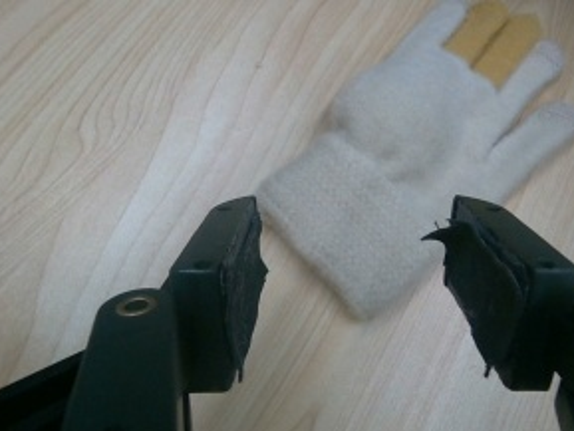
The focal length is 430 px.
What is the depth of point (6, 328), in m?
0.168
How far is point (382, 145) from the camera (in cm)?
19.0
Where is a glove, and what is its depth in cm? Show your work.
Pixel: (414, 145)
Endpoints: (360, 78), (467, 193)
Size in the image = √((467 − 360)² + (193 − 78)²) = 157 px
Physical size ≈ 7.3 cm
Distance = focal length × physical size ÷ size in the image = 430 × 7.3 ÷ 157 = 20.0 cm
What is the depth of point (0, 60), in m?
0.211
